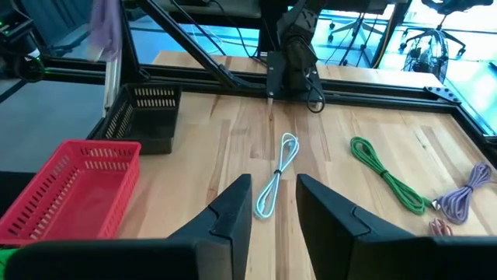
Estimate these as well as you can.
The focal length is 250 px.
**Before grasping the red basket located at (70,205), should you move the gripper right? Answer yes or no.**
no

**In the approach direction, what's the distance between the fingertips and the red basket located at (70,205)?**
Approximately 20.2 centimetres.

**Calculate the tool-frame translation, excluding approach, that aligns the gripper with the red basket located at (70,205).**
Left 27.1 centimetres; down 15.5 centimetres.

